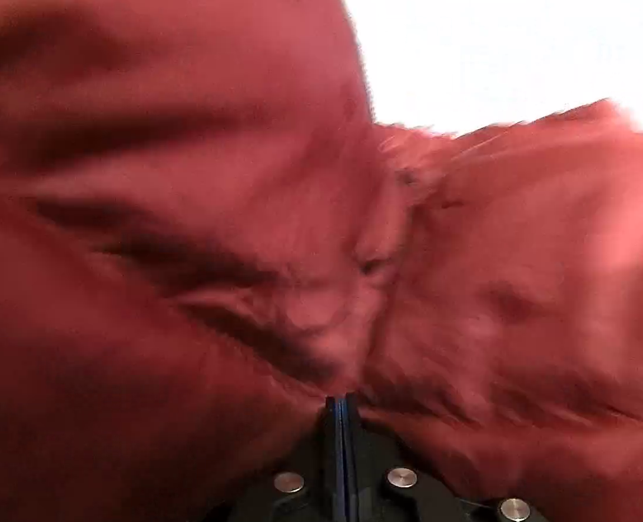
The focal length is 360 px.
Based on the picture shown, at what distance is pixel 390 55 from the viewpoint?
0.283 meters

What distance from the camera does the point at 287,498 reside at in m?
0.066

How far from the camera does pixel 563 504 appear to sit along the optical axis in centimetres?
5.9

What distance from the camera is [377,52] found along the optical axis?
29.4cm

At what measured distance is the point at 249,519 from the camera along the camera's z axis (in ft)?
0.192

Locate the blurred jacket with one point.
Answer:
(122, 247)

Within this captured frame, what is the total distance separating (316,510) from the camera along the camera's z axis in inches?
2.58

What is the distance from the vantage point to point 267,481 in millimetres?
70

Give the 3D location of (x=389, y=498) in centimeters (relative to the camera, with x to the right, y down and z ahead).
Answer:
(1.5, 5.2, 6.7)

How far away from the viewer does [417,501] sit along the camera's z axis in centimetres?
6.2

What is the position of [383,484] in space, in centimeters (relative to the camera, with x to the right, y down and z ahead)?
(1.4, 4.9, 7.0)
